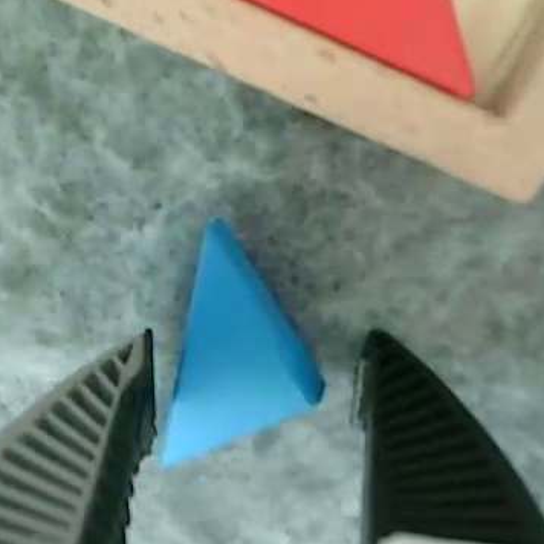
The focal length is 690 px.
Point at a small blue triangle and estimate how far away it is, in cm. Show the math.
Position in the image: (249, 378)
Edge pixels: (185, 341), (316, 367)
Size in pixels = sqrt((316 - 185)**2 + (367 - 341)**2) = 134 px
True size ~ 2.2 cm
Distance = focal length * true size / size in pixels = 690 * 2.2 / 134 = 11.3 cm
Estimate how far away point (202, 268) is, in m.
0.107
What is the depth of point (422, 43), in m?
0.091
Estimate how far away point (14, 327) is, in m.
0.119
